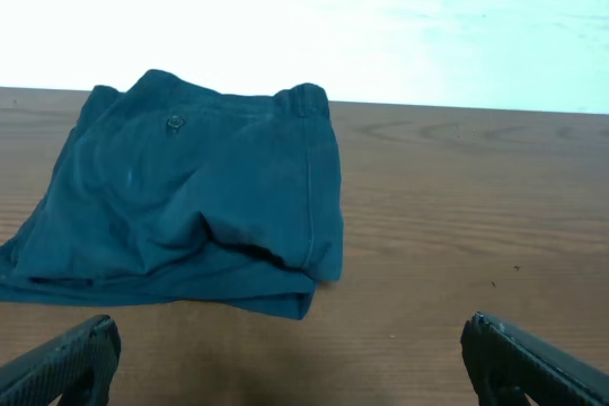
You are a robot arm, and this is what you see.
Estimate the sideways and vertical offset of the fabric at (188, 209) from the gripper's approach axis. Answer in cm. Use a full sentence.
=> The sideways and vertical offset from the gripper's axis to the fabric at (188, 209) is 6.9 cm to the left and 3.9 cm down.
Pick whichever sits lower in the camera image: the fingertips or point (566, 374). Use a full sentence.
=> In the camera image, point (566, 374) appears lower than the fingertips.
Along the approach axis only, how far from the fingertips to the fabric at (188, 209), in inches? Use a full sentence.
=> Projected onto the approach axis, the distance from the fingertips to the fabric at (188, 209) comes to 5.8 in.
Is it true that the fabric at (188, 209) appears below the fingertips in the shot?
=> No.
